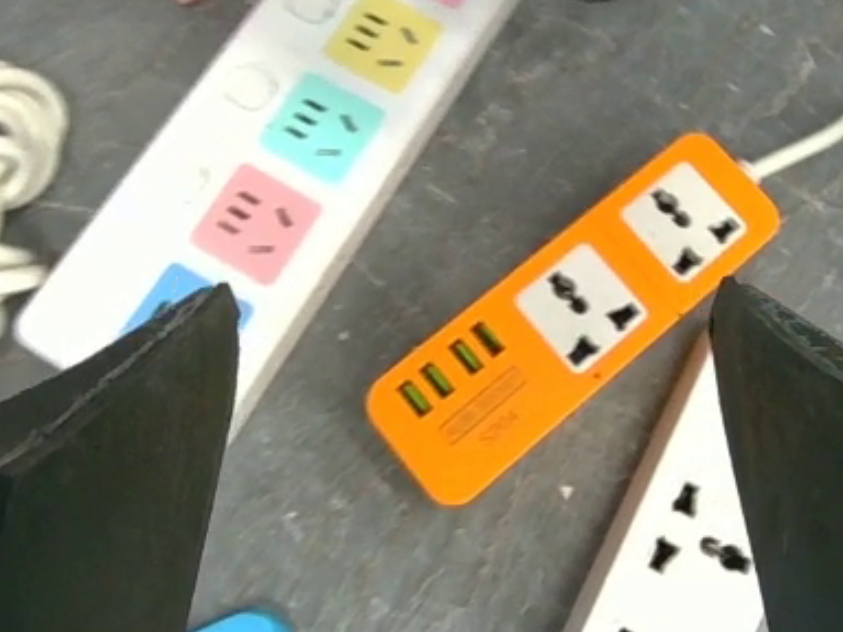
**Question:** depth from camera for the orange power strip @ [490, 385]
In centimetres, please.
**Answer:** 31.3 cm

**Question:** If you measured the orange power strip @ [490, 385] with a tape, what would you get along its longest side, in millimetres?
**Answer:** 158 mm

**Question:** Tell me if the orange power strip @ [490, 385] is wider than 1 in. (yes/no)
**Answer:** Yes

